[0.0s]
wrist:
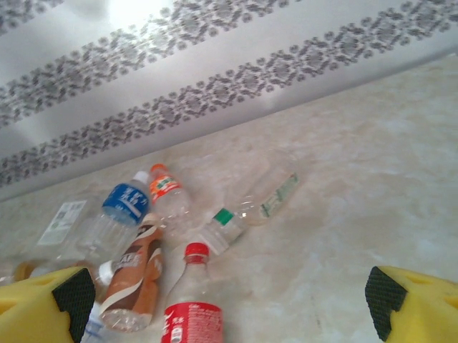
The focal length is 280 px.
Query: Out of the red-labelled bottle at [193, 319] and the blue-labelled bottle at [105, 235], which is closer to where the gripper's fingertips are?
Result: the red-labelled bottle
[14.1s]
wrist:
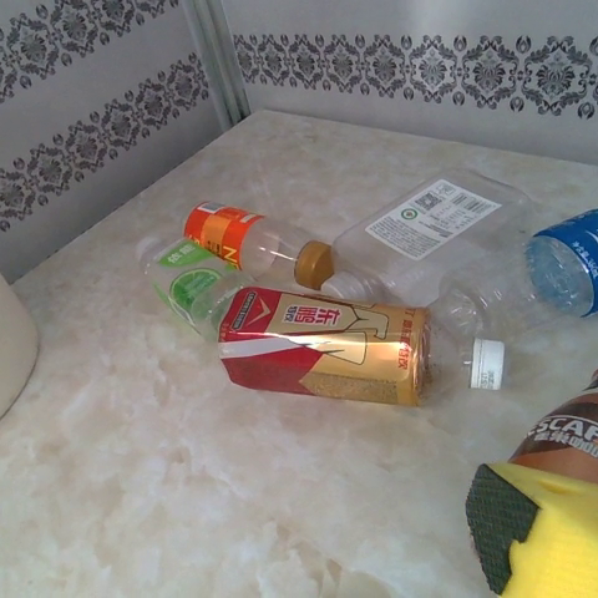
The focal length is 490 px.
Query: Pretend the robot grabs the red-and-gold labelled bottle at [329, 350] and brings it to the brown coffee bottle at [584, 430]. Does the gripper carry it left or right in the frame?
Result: right
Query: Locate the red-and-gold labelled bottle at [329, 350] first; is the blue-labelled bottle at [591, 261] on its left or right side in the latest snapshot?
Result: right
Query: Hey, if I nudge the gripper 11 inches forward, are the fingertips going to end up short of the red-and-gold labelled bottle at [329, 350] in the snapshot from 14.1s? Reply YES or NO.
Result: NO
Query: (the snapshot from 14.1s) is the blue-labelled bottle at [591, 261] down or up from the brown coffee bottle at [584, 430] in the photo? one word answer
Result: up
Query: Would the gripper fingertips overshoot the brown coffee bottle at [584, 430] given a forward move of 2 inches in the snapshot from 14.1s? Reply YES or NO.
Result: NO
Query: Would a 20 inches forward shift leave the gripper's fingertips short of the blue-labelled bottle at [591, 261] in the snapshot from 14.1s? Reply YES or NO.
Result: NO
